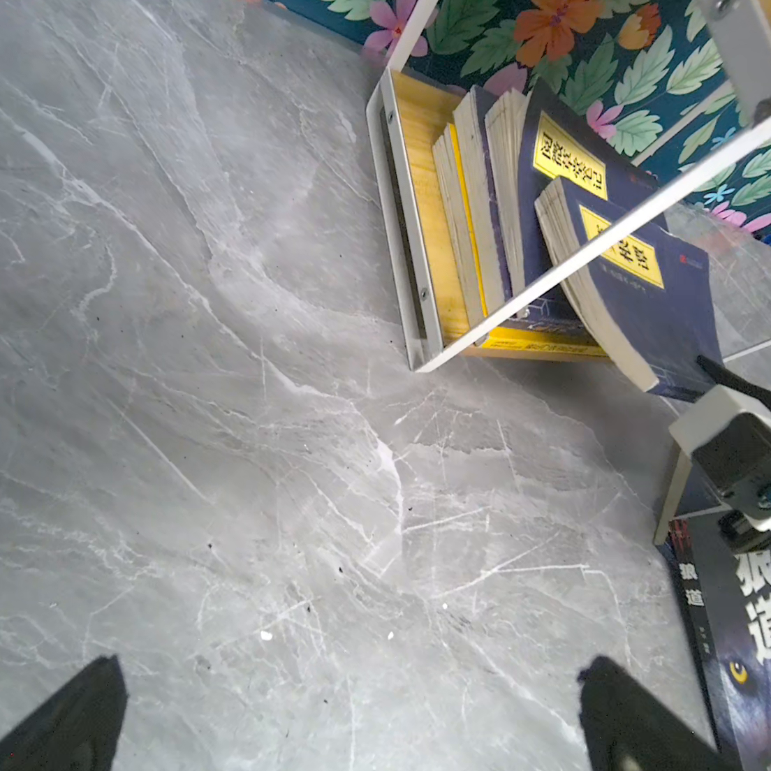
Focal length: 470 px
To get the cover @ [748, 597] over to the yellow label @ [561, 158], would it have to go right or left in the image?
Options: right | left
left
relative to the yellow label @ [561, 158], is the cover @ [748, 597] down or up in the photo
Options: down | up
down
Is 10 inches of forward travel too little to carry the fingertips to the point where they line up with the cover @ [748, 597]?
Options: Yes | No
No
